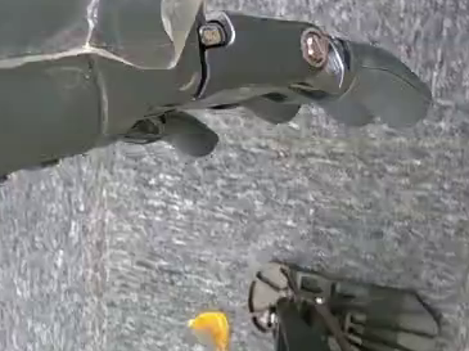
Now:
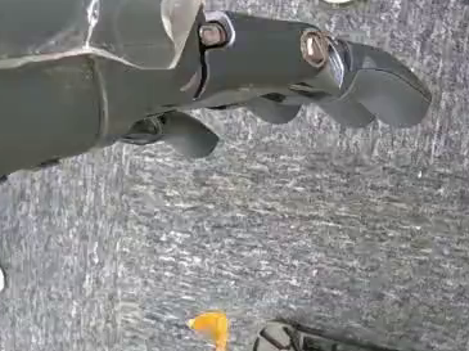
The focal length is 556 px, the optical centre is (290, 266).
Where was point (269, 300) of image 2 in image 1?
[264, 241]
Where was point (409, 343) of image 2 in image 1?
[408, 281]
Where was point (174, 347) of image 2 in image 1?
[166, 294]
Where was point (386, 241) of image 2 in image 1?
[384, 177]
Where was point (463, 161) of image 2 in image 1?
[465, 92]
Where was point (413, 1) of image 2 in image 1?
out of view
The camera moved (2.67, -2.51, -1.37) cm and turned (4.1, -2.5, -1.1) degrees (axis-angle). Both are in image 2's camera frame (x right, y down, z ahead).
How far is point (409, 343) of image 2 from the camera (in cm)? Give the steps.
In image 1: (408, 281)
Lens distortion: small
With the camera's turn undone = (408, 281) rotated by (-4.1, 2.5, 1.1) degrees = (434, 324)
Disparity in x = 434 - 409 = 25 px
Pixels from centre = 434 - 290 = 144 px
Depth = (focal length × move right - pixels from centre × move ahead) / disparity = (556 × 2.67 - 144 × (-1.37)) / 25 = (1484.52 - (-197.28)) / 25 = 1681.8 / 25 = 67.3 cm
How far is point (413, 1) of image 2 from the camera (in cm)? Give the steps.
In image 1: out of view, so can't triangulate
Estimated depth ≈ 60.8 cm
